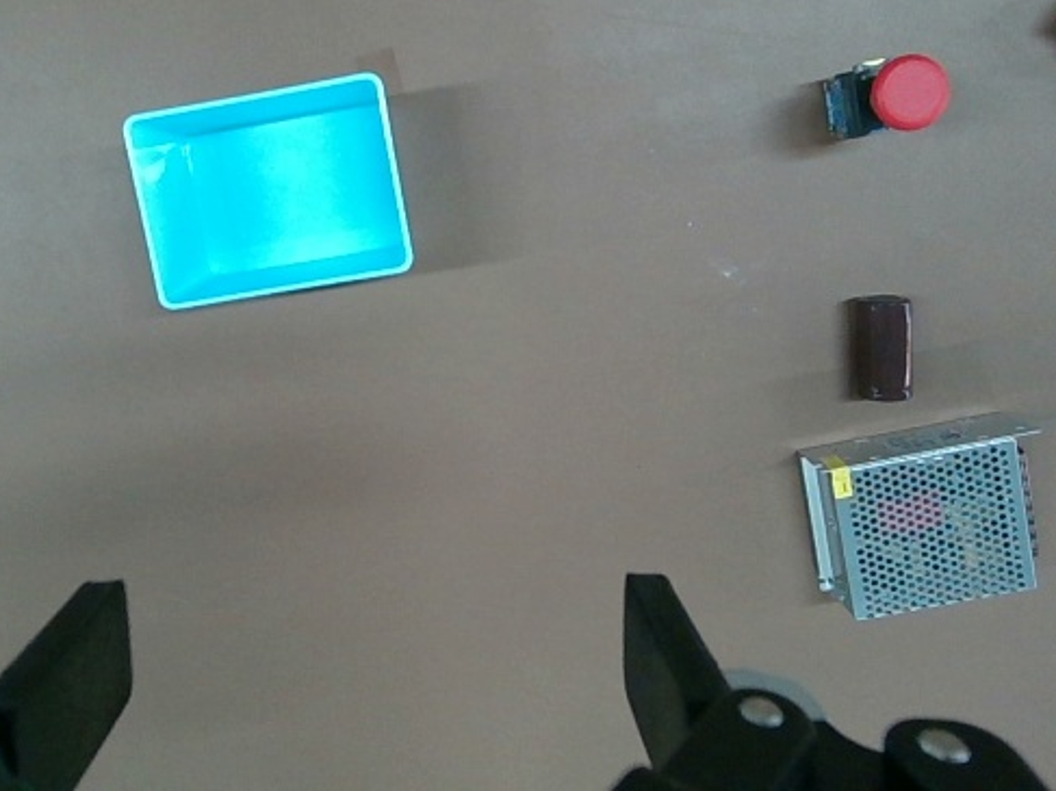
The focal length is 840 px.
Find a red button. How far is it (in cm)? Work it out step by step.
Location: (911, 92)
Edges: (872, 92), (950, 92)
Size in pixels = 950 − 872 = 78 px
Physical size ≈ 4.1 cm
Distance = focal length × physical size / size in pixels = 840 × 4.1 / 78 = 44.2 cm
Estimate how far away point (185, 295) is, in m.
0.480
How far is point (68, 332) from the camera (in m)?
0.545
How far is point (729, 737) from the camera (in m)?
0.099
